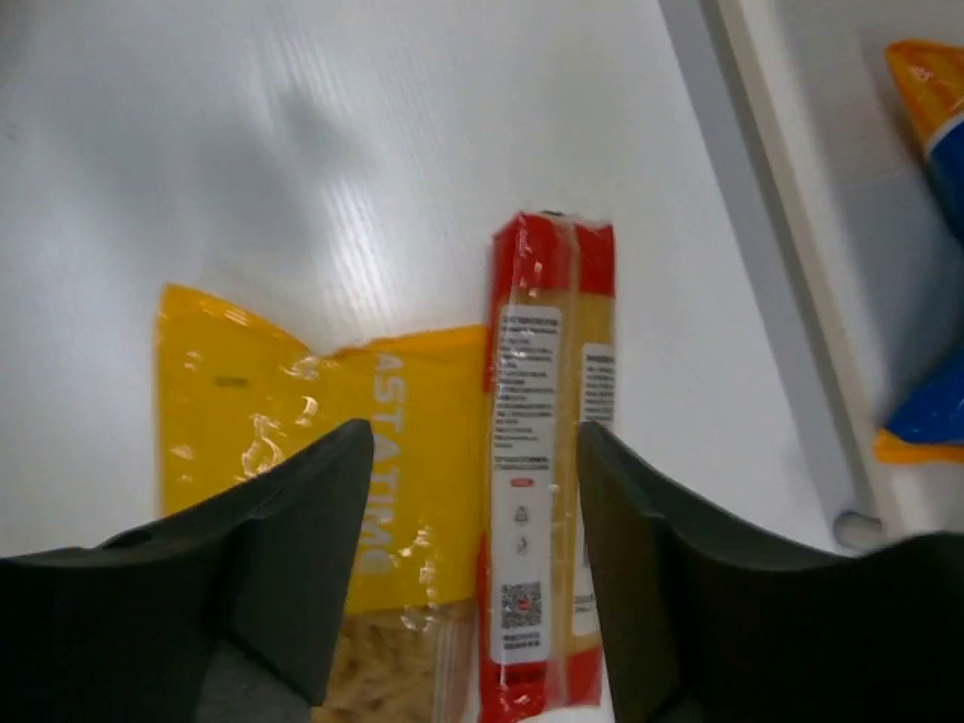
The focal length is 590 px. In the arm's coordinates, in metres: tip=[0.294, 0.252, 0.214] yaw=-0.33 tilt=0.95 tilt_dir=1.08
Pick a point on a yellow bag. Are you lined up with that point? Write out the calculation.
Yellow bag: at (246, 395)
Where the gripper would land if lowered straight down: (417, 414)
Gap right in the picture ~ -0.082 m
Gap up in the picture ~ 0.009 m
Picture right, in the arm's axes = (cos(yaw), sin(yaw)) = (cos(-0.33), sin(-0.33)) = (0.946, -0.324)
Picture up, in the arm's axes = (-sin(yaw), cos(yaw)) = (0.324, 0.946)
Move = gap right * picture right + gap up * picture up = -0.082 * (0.946, -0.324) + 0.009 * (0.324, 0.946) = (-0.075, 0.035) m
Goal = tip + move = (0.294, 0.252) + (-0.075, 0.035) = (0.219, 0.287) m
Distance to move = sqrt((-0.075)**2 + 0.035**2) = 0.083 m
Lined up (within 0.02 m)? 0.083 >= 0.02, so no
